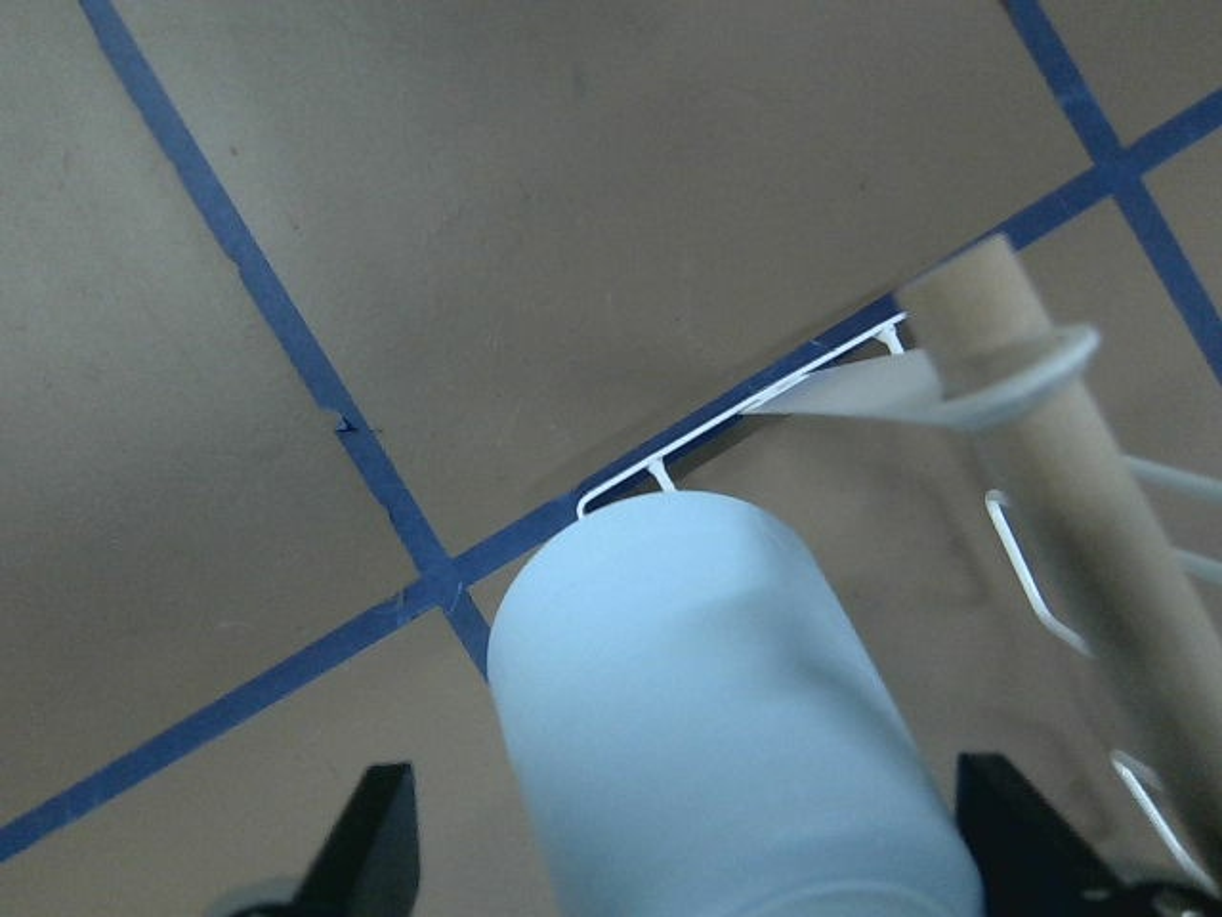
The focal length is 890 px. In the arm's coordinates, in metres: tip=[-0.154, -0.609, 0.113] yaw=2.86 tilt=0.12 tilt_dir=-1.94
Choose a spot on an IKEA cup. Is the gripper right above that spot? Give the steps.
IKEA cup: at (724, 746)
Where the gripper would land: (680, 781)
Error right in the image ≈ 0.004 m
Error up in the image ≈ 0.017 m
Image right, in the arm's axes = (cos(yaw), sin(yaw)) = (cos(2.86), sin(2.86)) = (-0.961, 0.278)
Image up, in the arm's axes = (-sin(yaw), cos(yaw)) = (-0.278, -0.961)
Move = error right · image right + error up · image up = 0.004 · (-0.961, 0.278) + 0.017 · (-0.278, -0.961) = (-0.009, -0.015) m
Goal = tip + move = (-0.154, -0.609) + (-0.009, -0.015) = (-0.163, -0.624) m
Length of the move = √((-0.009)² + (-0.015)²) = 0.017 m
Lined up (within 0.02 m)? 0.017 < 0.02, so yes
